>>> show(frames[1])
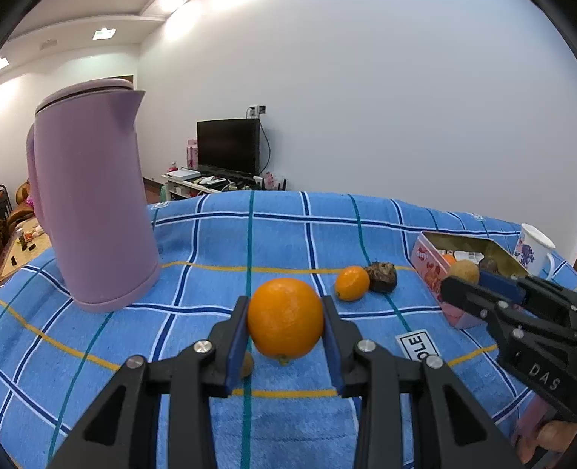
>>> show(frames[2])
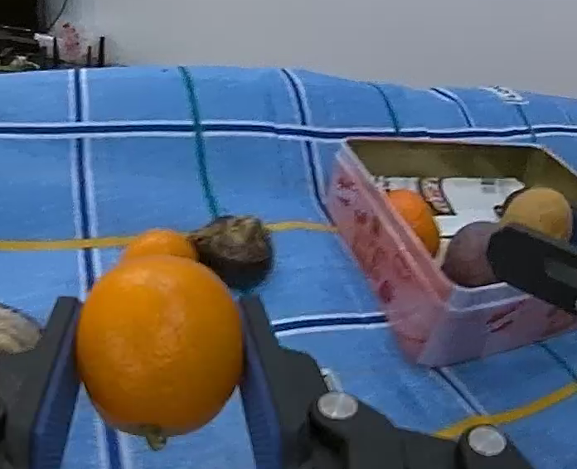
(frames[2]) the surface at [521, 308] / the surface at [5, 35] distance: 70 inches
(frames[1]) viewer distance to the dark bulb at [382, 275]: 10 inches
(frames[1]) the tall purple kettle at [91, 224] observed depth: 6 inches
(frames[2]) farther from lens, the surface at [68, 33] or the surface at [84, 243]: The surface at [68, 33]
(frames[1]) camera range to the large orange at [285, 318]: 4 inches
